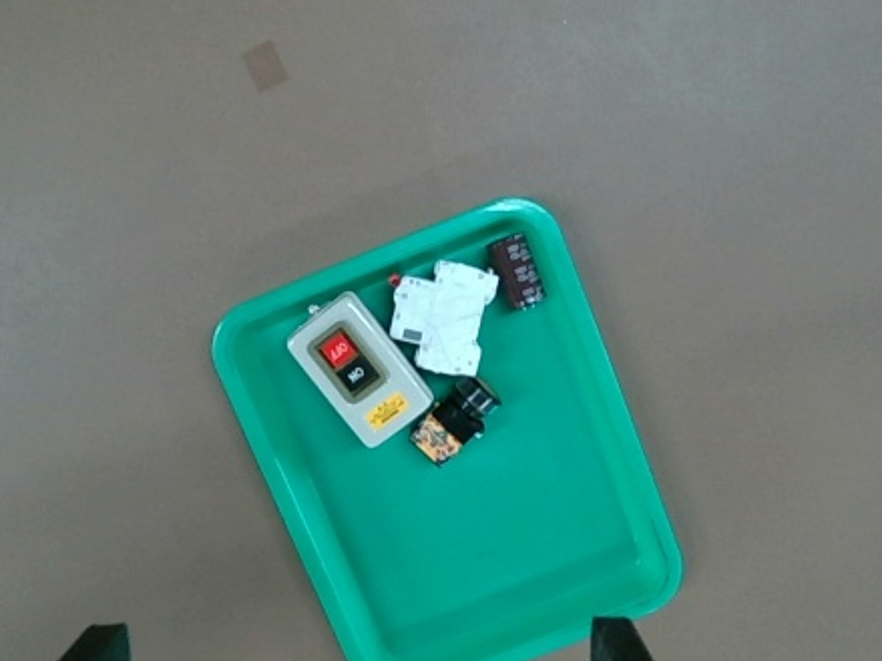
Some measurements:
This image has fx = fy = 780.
[request] Estimate the camera's range to the green tray at [455, 573].
[reply] 0.608 m
[request] Hey, how wide's the green tray at [455, 573]?
[reply] 0.261 m
